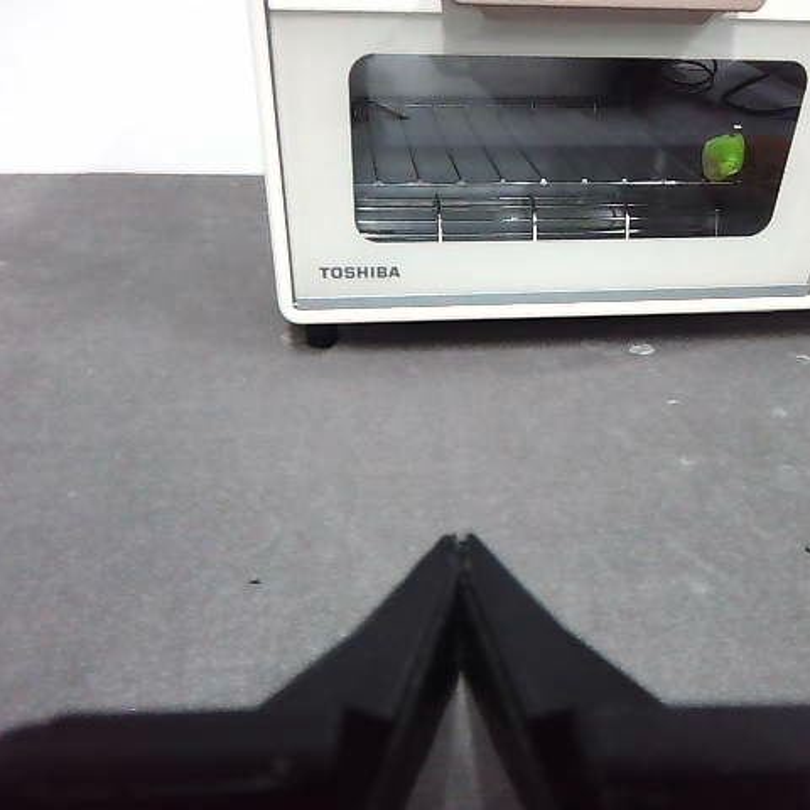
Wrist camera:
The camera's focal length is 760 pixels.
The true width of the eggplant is 22 mm.
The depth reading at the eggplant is 397 mm.
